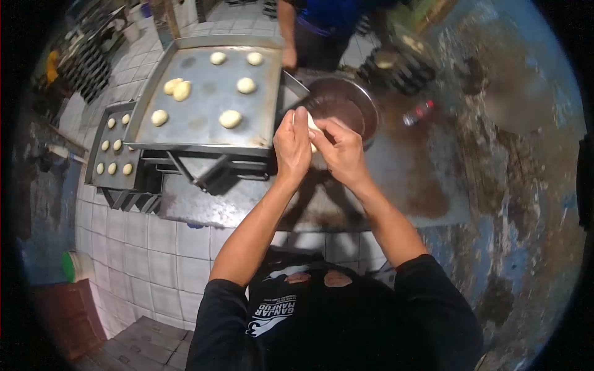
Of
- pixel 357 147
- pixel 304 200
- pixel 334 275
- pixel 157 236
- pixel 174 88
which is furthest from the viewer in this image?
pixel 157 236

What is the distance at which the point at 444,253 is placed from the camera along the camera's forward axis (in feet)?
3.88

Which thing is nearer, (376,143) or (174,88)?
(174,88)

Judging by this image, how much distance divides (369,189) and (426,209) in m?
0.77

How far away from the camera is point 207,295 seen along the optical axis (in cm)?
26.5

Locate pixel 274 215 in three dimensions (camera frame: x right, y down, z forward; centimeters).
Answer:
(-4.9, 5.7, 32.7)

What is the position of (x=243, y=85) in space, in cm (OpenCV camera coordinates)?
(-18.0, -29.2, 49.9)

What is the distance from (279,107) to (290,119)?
1.046 ft

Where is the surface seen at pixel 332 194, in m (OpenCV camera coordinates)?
(0.119, 0.047, 0.754)

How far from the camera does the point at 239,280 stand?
0.30 metres

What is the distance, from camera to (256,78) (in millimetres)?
521

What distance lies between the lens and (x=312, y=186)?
2.437 feet

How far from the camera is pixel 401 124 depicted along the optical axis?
0.96m

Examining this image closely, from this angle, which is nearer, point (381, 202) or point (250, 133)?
point (381, 202)

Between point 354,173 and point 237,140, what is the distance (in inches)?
12.80

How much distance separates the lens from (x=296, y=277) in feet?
1.20

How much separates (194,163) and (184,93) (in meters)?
0.23

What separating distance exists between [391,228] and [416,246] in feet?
0.25

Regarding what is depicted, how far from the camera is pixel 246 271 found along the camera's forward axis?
0.31m

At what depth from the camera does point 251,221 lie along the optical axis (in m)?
0.32

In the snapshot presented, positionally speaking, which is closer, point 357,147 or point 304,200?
point 357,147

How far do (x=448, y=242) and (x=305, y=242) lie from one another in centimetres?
119.3

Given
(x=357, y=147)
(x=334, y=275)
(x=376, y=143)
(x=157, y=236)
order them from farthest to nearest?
(x=157, y=236) → (x=376, y=143) → (x=334, y=275) → (x=357, y=147)
